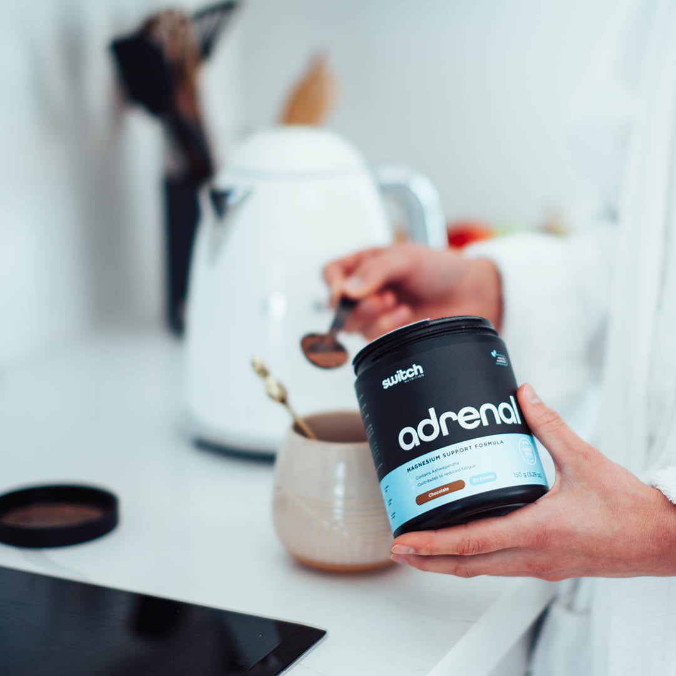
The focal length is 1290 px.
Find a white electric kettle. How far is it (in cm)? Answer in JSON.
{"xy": [280, 275], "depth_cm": 93.1}
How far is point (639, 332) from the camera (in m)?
0.843
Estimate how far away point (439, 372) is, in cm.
67.7
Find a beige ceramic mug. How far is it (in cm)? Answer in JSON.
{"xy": [330, 496], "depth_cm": 76.6}
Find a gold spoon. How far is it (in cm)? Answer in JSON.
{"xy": [279, 394], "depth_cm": 80.9}
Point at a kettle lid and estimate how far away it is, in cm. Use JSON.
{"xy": [293, 153], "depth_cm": 94.4}
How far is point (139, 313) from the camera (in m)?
1.367
